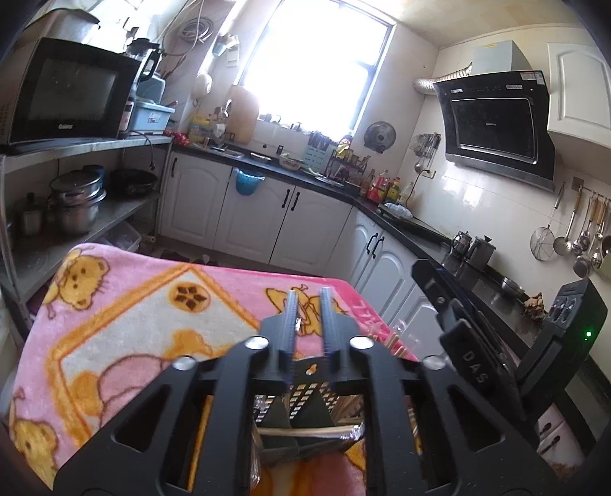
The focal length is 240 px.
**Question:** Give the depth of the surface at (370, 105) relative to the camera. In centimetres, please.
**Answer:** approx. 180.4 cm

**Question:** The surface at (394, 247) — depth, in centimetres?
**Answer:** approx. 105.9 cm

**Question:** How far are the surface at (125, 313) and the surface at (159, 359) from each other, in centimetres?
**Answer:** approx. 11.6 cm

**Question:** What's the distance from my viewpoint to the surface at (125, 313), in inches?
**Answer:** approx. 12.4 in

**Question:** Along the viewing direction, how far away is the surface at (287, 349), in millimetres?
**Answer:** approx. 78 mm

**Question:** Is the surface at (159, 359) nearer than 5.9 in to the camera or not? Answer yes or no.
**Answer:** no

